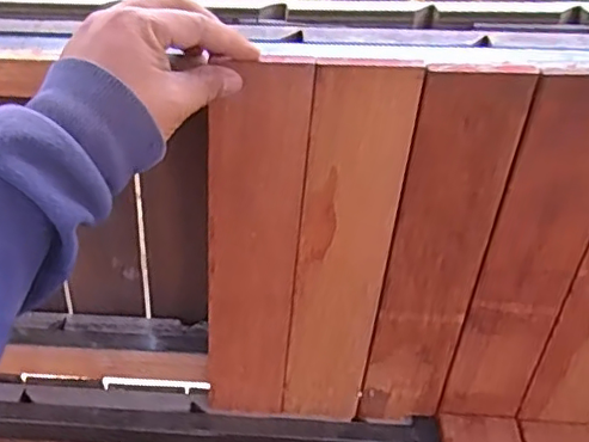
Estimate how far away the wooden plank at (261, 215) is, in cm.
50.2
